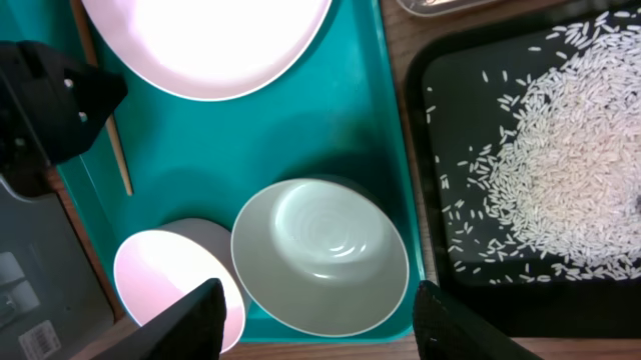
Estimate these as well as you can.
What translation of the gripper, in its own frame, lands the fingertips on the black tray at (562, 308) in cm? Use a full sentence.
The arm brings its fingertips to the black tray by translating the gripper 17.2 cm to the right, 10.6 cm down and 9.8 cm forward.
How far should the end effector advance along its axis to be level with the round white plate at (210, 48) in cm? Use a full sentence.
Along the tool axis, the round white plate at (210, 48) sits beyond the tool tip by 17.1 cm.
Compute the x-y correction (gripper frame, no approach) needed to point the gripper at the round white plate at (210, 48). (Unit: cm) Use a full sentence.
For the TCP to aim directly at the round white plate at (210, 48), the required in-plane correction is 7.6 cm to the left and 6.0 cm up.
